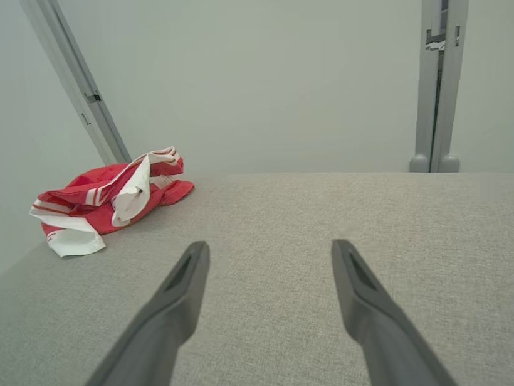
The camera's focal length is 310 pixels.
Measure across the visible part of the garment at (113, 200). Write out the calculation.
Actual span ≈ 25.3 cm
Edges: (46, 234), (182, 166)
Span in pixels = √((182 − 46)² + (234 − 166)²) = 152 px
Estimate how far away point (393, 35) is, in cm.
62.4
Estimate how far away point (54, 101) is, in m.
0.87
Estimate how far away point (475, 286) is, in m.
0.25
